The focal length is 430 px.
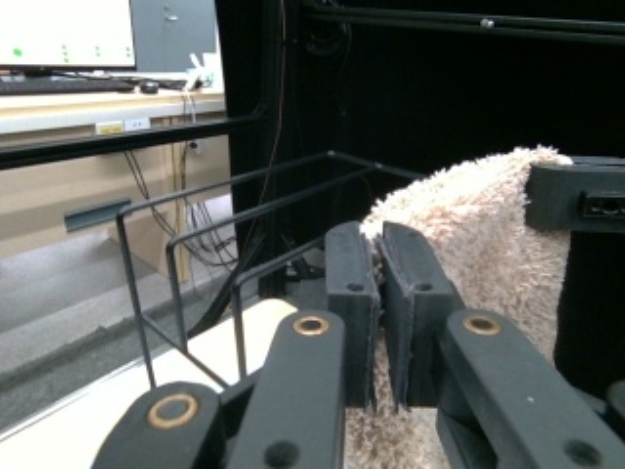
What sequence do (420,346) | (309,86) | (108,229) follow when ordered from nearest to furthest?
1. (420,346)
2. (309,86)
3. (108,229)

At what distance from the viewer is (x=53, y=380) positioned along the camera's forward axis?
4.129ft

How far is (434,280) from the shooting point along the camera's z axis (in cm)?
8.2

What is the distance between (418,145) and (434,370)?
4.084 feet

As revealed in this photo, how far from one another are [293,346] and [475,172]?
11.9cm

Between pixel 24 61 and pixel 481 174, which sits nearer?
pixel 481 174

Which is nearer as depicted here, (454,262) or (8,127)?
(454,262)

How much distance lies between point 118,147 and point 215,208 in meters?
0.83

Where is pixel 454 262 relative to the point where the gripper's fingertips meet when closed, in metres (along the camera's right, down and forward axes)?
(0.033, 0.002, 0.027)

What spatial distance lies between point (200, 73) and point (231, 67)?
460 millimetres

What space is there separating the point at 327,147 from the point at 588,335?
0.98 meters

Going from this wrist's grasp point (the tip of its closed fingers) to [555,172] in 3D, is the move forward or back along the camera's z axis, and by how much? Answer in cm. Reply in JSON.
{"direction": "forward", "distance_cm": 3.8}

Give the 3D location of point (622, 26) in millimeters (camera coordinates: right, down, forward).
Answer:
(586, -394, 774)

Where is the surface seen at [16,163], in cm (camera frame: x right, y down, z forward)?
(-60.4, -14.6, 88.5)

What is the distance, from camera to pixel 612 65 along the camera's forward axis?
86.9 centimetres

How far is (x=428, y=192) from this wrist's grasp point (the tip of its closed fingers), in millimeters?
43

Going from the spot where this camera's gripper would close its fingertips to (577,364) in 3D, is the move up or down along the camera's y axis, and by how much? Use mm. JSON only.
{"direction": "down", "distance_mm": 369}

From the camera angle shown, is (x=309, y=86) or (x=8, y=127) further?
(x=309, y=86)

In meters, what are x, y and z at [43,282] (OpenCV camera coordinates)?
(-1.050, 0.188, 1.691)

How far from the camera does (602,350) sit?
112.6 centimetres

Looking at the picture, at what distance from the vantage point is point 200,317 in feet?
5.09

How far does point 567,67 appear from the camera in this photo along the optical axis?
92.7cm

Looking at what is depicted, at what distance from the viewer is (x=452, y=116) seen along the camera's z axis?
1154 millimetres

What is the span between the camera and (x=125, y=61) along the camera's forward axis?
156.2 cm

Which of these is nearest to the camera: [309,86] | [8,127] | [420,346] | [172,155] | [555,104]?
[420,346]

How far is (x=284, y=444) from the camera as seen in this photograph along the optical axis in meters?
0.05

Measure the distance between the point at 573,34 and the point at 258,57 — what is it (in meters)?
0.83
